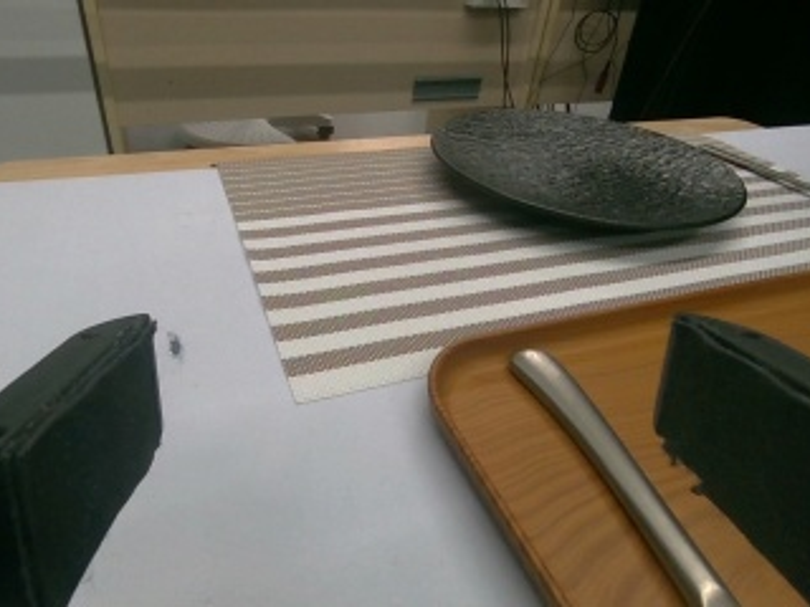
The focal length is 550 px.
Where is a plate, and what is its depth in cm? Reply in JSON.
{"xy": [593, 170], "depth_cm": 39.7}
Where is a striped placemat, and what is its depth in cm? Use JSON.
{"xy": [396, 266], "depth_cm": 29.2}
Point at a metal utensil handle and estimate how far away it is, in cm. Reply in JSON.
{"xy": [542, 373], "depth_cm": 21.6}
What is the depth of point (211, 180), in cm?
37.1
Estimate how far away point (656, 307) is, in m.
0.254
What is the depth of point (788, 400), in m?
0.069
